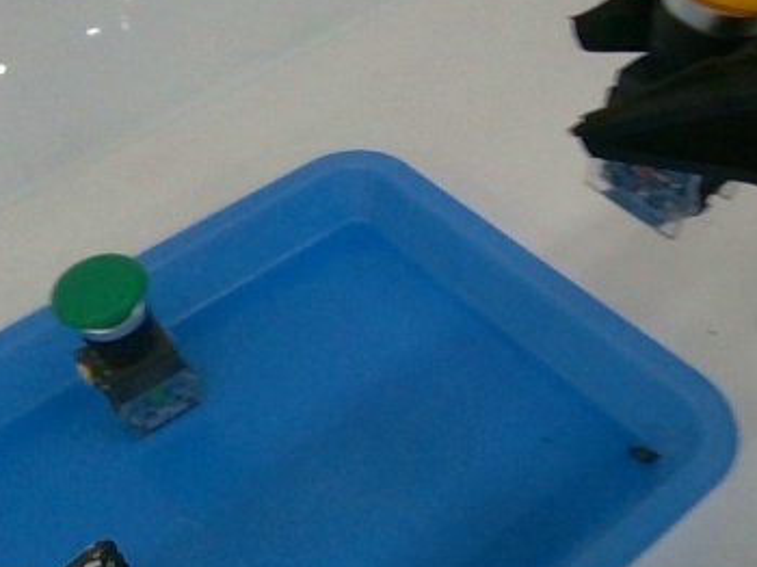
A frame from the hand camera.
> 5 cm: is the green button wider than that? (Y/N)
N
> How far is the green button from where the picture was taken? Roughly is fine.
approx. 33 cm
